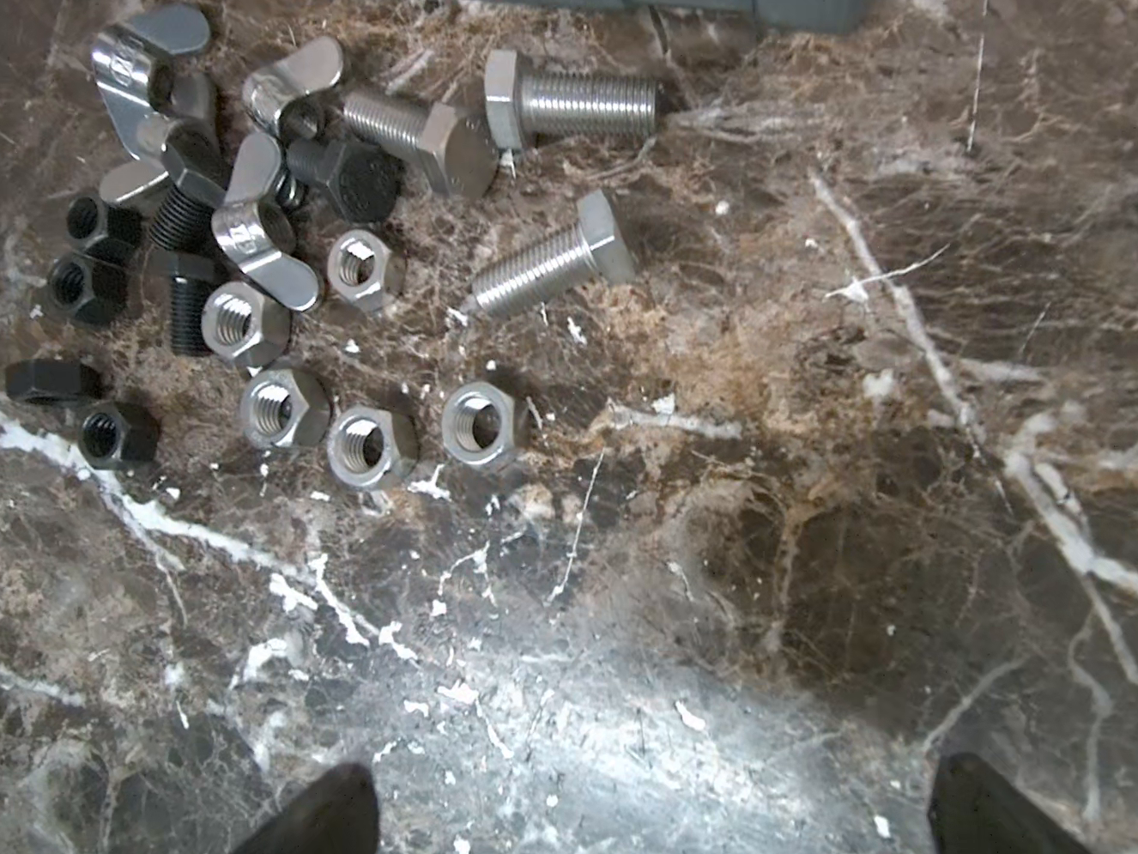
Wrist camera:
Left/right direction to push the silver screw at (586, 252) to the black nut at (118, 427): left.
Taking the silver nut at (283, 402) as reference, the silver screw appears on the right side in the photo.
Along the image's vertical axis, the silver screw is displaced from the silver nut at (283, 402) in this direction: up.
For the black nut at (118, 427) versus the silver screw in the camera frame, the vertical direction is down.
